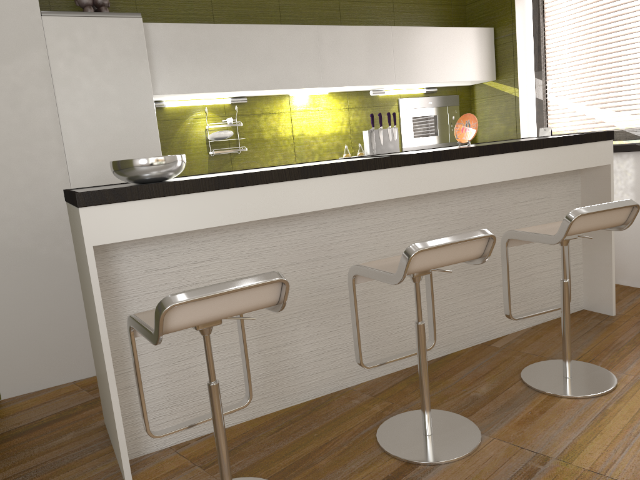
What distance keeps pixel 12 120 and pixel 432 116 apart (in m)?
3.29

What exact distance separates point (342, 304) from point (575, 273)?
5.68ft

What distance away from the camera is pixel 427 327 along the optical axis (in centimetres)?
301

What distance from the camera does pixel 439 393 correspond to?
2637 millimetres

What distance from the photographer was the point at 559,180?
3.39 meters

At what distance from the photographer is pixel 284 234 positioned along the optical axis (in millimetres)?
2556

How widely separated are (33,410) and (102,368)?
1.00m

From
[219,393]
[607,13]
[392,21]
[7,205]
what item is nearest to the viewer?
[219,393]

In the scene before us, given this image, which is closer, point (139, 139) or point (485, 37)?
point (139, 139)

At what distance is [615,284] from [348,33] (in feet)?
8.85

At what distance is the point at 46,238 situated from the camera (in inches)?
123

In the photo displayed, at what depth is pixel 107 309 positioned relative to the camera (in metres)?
2.22

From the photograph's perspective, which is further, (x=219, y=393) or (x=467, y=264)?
(x=467, y=264)

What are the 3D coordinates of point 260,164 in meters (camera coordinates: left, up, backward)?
(0.45, 0.57, -4.18)

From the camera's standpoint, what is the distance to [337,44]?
4.02 meters

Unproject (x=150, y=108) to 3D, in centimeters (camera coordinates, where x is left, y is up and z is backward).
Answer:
(102, 79, -332)

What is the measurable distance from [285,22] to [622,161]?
2637mm

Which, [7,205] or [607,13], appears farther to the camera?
[607,13]

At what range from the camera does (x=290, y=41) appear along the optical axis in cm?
384

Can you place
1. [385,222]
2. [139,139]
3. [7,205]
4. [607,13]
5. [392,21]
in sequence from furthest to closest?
[392,21] > [607,13] > [139,139] > [7,205] > [385,222]

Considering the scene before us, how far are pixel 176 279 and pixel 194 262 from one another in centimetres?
10

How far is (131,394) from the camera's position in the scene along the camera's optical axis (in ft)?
7.53

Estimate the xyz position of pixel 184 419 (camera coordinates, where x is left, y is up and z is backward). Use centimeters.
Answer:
(59, -78, -241)
